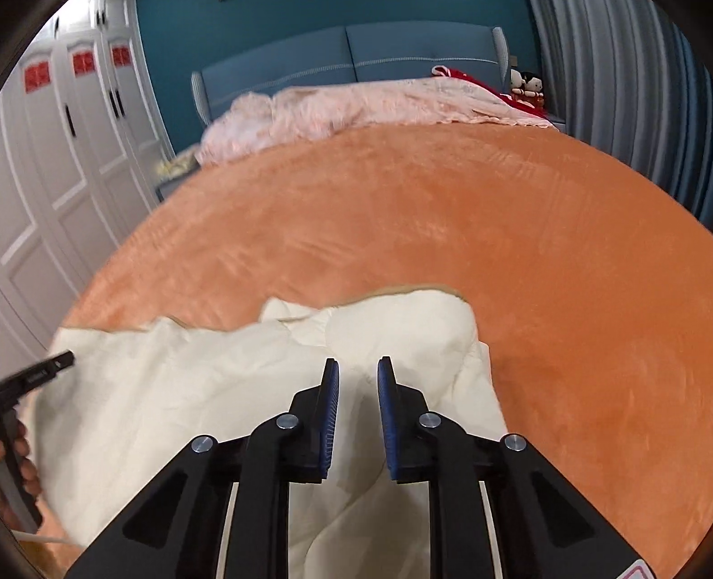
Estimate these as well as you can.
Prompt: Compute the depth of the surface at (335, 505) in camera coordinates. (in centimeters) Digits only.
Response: 11.2

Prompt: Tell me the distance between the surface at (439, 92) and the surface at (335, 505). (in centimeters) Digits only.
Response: 136.5

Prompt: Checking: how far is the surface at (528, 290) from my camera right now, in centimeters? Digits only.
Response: 24.5

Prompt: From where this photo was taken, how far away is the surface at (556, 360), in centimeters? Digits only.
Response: 18.3

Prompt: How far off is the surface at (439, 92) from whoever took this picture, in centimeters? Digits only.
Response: 97.9

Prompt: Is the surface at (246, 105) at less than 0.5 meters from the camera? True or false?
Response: false

